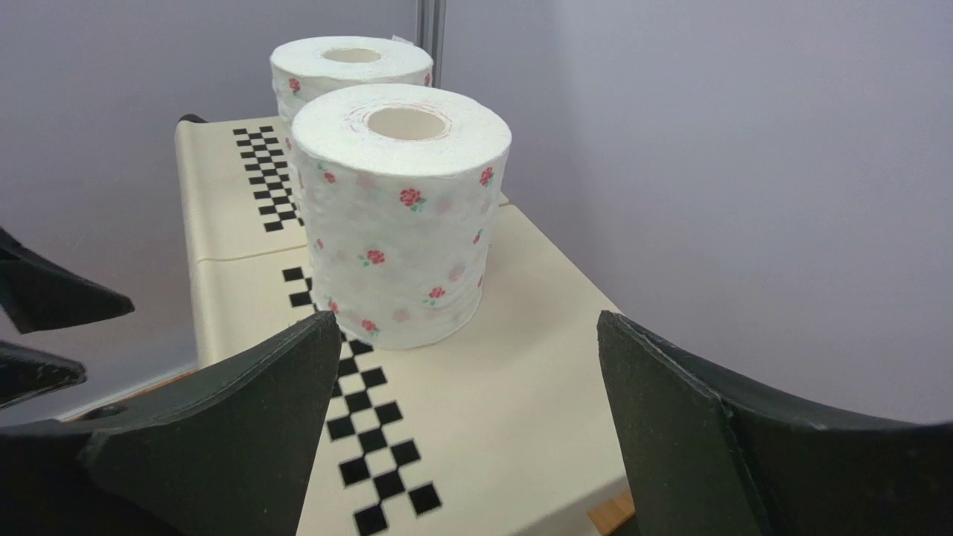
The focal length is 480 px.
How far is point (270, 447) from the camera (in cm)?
10.0
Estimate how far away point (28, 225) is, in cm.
57.0
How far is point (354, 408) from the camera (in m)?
0.244
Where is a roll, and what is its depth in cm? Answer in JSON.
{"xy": [402, 144], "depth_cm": 23.1}
